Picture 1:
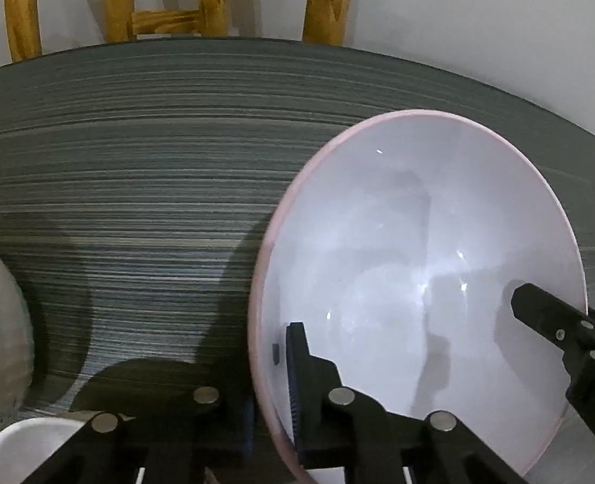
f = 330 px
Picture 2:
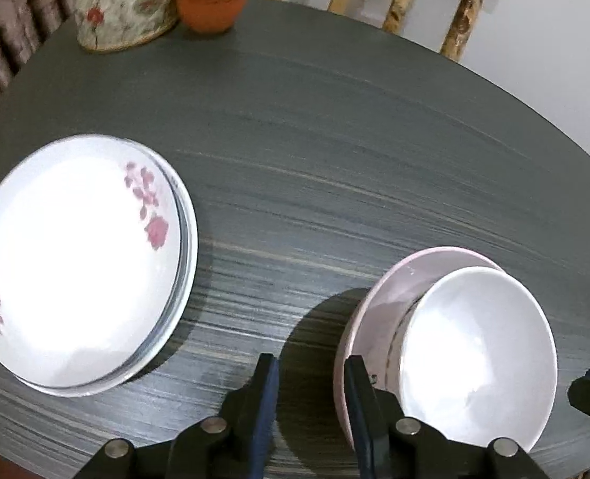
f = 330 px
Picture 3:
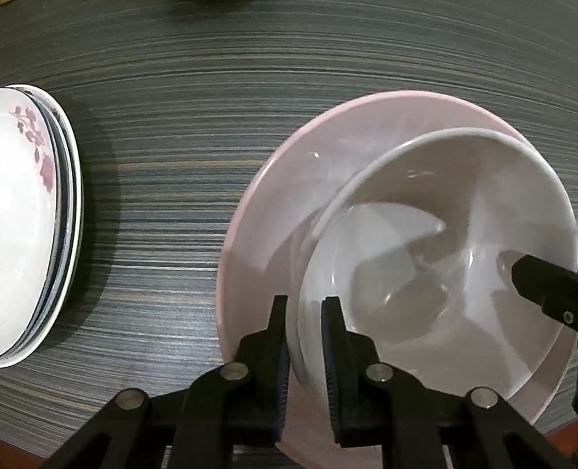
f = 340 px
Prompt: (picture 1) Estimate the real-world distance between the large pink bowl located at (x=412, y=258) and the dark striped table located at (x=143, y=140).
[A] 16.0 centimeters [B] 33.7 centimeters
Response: A

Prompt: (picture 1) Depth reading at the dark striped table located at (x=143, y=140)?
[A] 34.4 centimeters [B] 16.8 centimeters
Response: B

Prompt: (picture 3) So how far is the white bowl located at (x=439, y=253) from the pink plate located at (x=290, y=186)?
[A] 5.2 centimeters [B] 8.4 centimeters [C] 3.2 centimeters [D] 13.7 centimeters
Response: B

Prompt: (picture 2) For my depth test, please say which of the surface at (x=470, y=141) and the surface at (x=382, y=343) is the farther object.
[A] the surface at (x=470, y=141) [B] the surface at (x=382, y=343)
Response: A

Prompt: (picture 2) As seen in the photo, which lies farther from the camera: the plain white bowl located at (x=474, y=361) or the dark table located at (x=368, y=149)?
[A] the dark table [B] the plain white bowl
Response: A

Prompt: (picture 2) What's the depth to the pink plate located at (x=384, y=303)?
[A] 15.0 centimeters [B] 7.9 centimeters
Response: A

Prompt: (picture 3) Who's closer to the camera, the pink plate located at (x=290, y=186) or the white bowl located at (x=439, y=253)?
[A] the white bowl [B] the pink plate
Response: B

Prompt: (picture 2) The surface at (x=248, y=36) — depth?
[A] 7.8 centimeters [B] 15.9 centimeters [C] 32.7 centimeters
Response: C

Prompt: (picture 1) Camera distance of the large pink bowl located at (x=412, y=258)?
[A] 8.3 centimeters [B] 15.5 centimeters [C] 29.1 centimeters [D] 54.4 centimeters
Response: B

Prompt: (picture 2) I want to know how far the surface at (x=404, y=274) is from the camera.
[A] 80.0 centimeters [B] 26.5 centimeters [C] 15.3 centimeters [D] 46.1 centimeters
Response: C

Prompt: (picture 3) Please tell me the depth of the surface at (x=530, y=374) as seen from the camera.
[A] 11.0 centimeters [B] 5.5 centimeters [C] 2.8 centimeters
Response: A

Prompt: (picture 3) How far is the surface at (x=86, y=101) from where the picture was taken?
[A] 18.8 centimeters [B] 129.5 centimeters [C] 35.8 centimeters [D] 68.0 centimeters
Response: A

